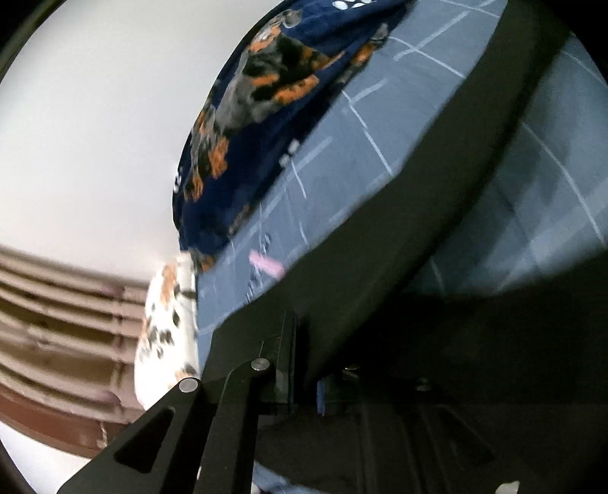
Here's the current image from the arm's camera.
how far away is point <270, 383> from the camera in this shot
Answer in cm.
7.4 cm

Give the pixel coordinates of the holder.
I can't find the holder in this picture.

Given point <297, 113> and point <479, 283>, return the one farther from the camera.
Point <297, 113>

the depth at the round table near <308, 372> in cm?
I don't see the round table anywhere in the frame.

